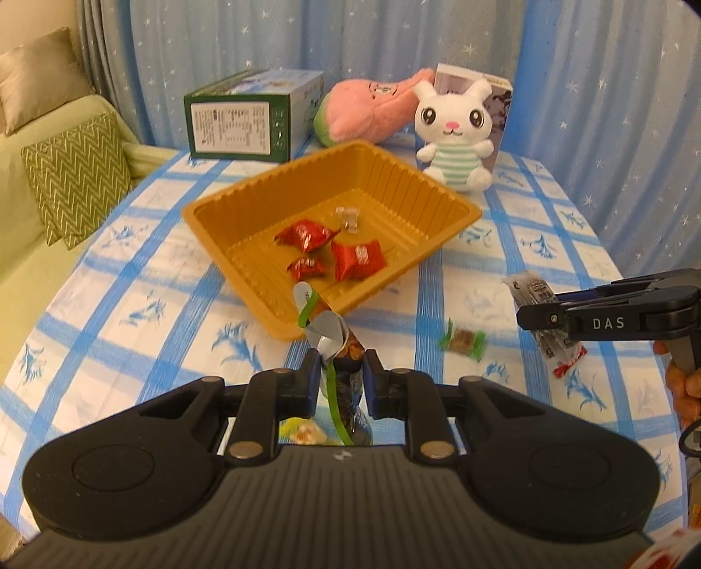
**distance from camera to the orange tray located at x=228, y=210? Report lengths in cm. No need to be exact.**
36

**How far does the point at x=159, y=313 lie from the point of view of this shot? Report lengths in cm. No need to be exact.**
31

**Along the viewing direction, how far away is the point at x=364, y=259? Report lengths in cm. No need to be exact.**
34

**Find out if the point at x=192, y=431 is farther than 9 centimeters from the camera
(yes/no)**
no

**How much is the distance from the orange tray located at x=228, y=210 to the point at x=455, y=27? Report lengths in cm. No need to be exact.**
60

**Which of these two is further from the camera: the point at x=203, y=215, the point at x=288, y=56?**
point at x=288, y=56

